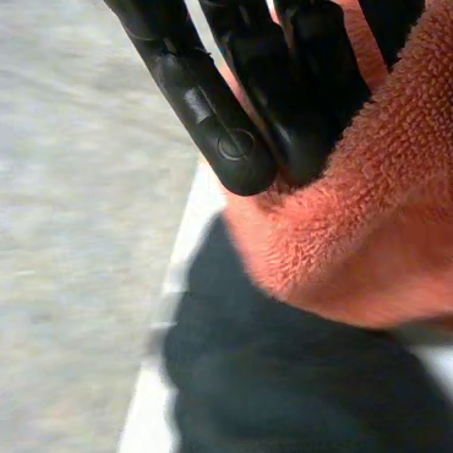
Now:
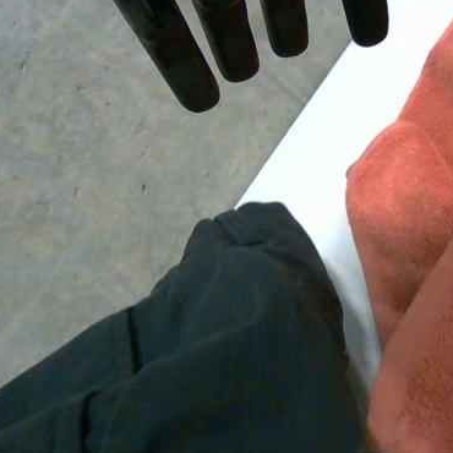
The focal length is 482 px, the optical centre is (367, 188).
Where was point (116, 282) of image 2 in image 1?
[50, 442]
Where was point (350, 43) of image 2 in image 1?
hidden
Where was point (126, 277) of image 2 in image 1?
[61, 431]
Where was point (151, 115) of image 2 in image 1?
[18, 229]
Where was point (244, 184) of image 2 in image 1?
[168, 263]
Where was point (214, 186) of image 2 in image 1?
[133, 280]
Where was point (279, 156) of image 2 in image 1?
[197, 216]
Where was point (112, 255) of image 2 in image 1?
[31, 414]
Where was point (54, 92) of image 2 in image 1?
out of view
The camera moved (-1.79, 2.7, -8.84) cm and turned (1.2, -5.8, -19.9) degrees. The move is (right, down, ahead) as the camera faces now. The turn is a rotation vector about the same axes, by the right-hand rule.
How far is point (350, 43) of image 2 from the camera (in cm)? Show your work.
Same point in image 1: hidden, so can't triangulate
Depth by eye: about 66.5 cm
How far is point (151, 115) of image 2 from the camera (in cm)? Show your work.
Same point in image 1: (18, 229)
Lens distortion: too large to triangulate
Depth by eye: about 53.8 cm
